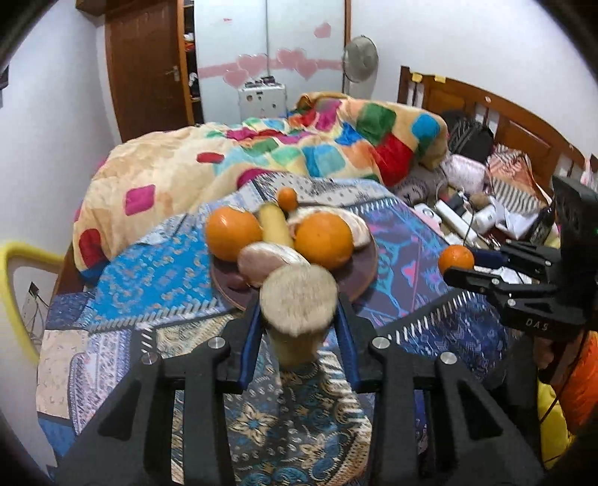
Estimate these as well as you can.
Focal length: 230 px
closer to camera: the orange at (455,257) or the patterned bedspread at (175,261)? The orange
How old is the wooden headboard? I can't tell how old the headboard is from this photo.
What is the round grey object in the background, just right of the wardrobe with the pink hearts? It's an electric fan.
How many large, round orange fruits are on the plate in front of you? There are two large orange fruits on the plate.
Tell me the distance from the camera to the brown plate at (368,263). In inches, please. ~9.6 inches
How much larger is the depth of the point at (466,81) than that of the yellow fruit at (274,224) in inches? ~21.7 inches
